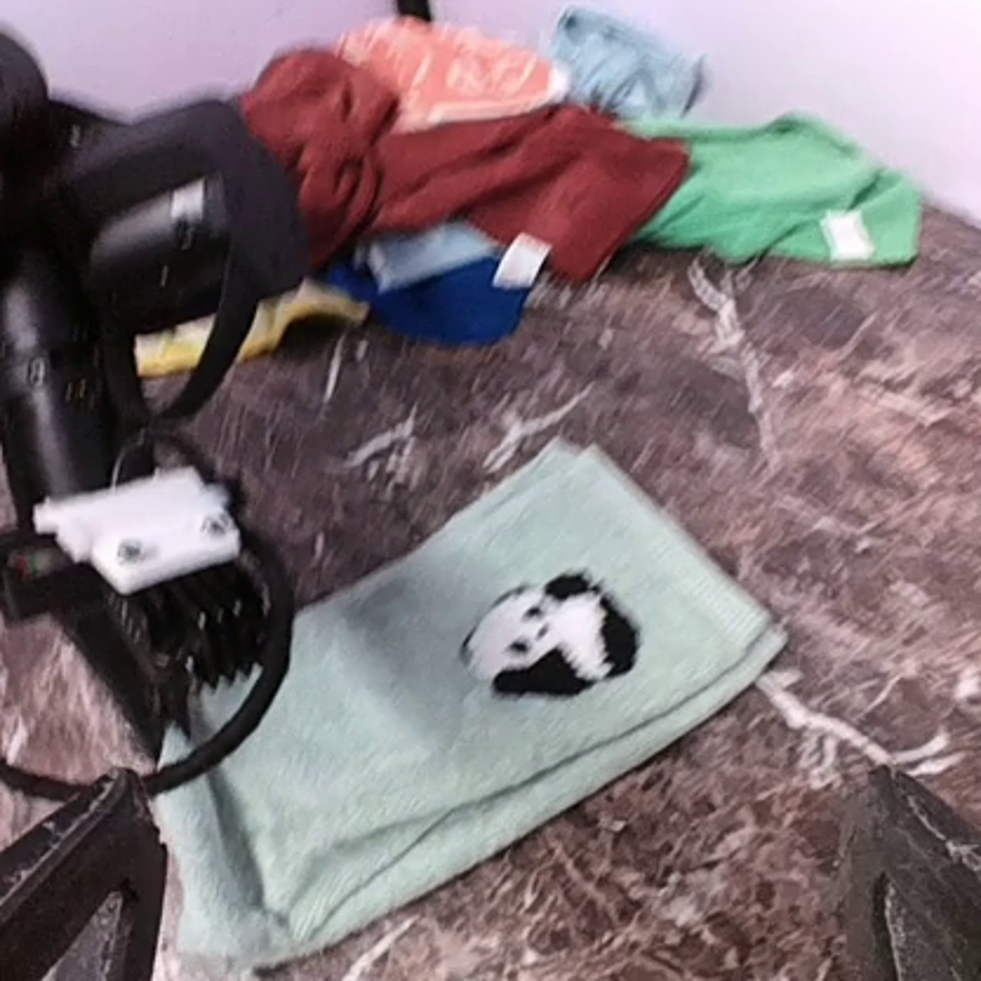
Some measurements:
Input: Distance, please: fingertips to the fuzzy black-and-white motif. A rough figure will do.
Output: 8 in
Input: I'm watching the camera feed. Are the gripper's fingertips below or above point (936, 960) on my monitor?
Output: Above
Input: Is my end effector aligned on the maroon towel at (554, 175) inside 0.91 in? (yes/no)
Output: No
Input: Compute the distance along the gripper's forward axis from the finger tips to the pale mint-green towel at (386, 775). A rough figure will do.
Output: 5 in
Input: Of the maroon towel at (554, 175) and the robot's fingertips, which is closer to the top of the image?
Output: The maroon towel at (554, 175)
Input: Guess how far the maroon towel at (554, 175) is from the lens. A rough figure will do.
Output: 19 in
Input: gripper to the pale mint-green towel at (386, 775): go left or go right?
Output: Left
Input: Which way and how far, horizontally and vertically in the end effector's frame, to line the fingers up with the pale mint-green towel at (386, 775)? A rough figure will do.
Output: Left 2 in / down 5 in
